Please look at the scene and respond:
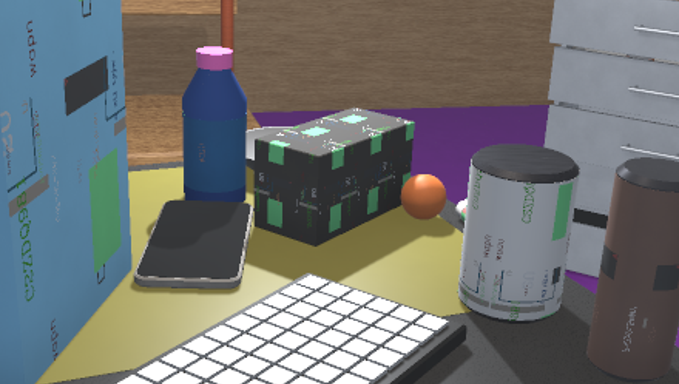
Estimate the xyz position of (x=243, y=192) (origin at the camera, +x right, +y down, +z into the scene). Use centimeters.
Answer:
(-8.5, 0.0, 85.2)

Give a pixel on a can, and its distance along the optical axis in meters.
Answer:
[517,232], 0.631 meters

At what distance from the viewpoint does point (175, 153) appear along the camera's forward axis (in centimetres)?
176.8

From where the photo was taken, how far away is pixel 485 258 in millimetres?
648

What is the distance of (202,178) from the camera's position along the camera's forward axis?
32.67 inches

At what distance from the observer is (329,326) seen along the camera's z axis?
2.000ft

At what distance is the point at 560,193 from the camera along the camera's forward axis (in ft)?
2.06

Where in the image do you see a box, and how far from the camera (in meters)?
(331, 175), 0.762 meters

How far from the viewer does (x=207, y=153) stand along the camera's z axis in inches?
32.33

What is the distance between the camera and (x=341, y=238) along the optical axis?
789 millimetres

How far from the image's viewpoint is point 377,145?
0.81 m

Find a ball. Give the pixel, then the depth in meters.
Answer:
(423, 196), 0.812 meters

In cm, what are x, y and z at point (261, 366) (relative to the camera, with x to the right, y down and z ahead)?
(-4.5, 10.2, 56.0)
